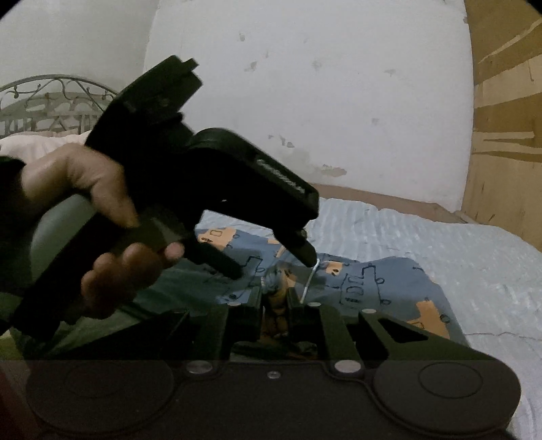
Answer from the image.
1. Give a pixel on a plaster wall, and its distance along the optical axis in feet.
x=305, y=85, 4.3 feet
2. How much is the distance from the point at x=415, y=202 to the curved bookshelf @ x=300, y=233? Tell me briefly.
I can't see the curved bookshelf here.
